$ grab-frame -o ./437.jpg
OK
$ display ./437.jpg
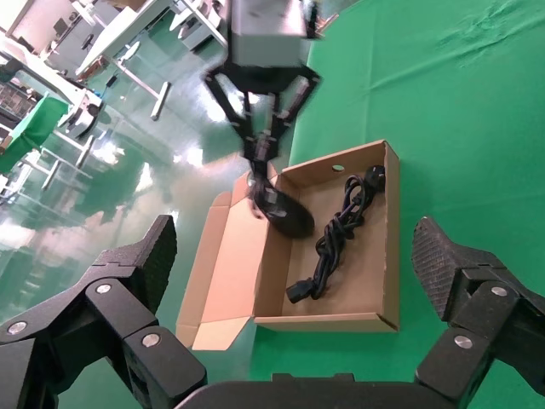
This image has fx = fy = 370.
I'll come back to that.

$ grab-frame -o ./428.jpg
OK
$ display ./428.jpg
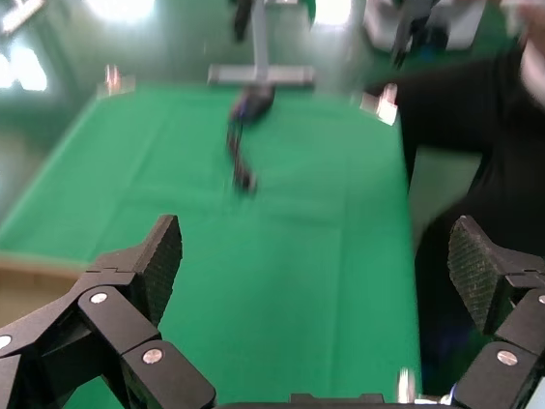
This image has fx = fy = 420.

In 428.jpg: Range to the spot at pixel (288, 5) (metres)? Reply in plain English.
Measured from the camera, the spot at pixel (288, 5) is 2.908 metres away.
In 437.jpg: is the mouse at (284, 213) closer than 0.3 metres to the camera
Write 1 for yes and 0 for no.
0
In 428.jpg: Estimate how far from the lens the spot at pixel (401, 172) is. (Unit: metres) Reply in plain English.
In camera coordinates, the spot at pixel (401, 172) has a depth of 0.701 metres.
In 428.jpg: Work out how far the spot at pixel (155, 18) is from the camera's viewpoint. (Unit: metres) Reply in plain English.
Measured from the camera, the spot at pixel (155, 18) is 2.827 metres away.
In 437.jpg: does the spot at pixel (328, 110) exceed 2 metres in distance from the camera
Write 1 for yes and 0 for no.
0
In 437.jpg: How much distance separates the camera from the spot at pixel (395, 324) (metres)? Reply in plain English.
The spot at pixel (395, 324) is at a depth of 0.422 metres.
